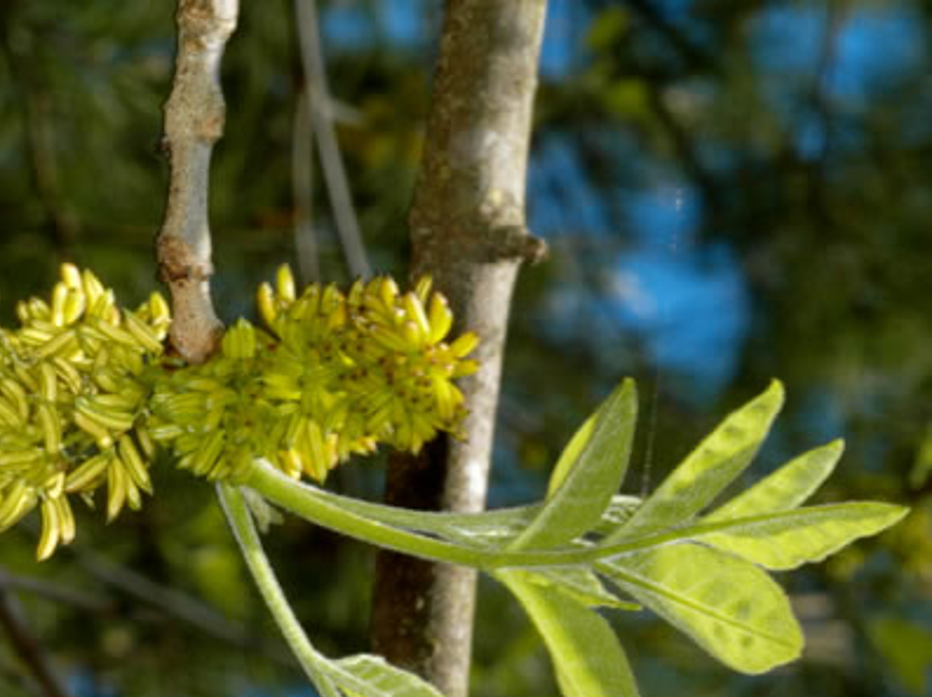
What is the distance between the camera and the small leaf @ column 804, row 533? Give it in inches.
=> Maybe 11.0 in.
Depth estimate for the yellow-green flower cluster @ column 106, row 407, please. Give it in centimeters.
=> Close to 28.9 cm.
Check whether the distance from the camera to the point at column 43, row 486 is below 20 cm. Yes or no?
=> no
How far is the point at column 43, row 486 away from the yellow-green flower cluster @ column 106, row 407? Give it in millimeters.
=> It comes to 14 mm.
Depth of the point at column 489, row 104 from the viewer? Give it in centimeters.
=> Somewhere near 33.1 cm.
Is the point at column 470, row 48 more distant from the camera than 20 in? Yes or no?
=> no
